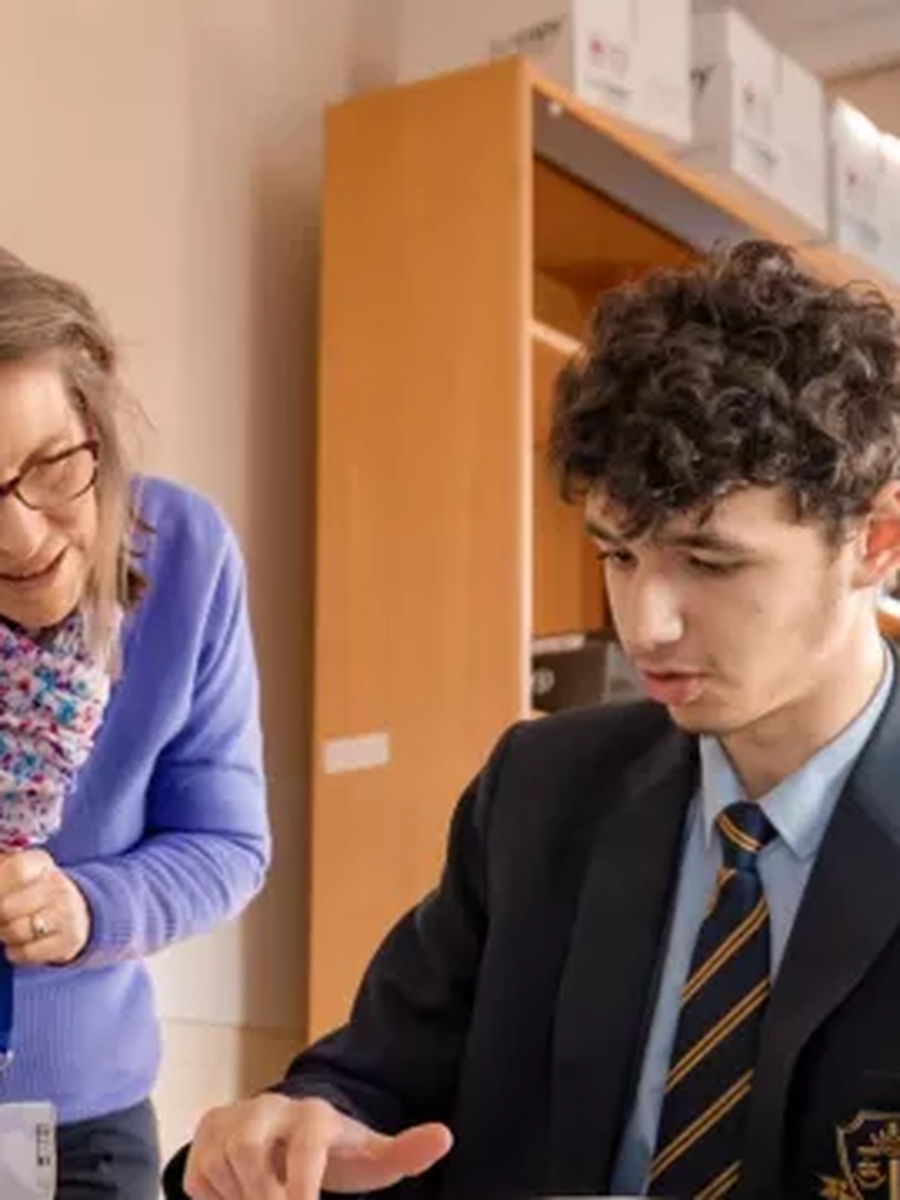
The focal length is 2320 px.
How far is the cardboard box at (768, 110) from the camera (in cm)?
338.5
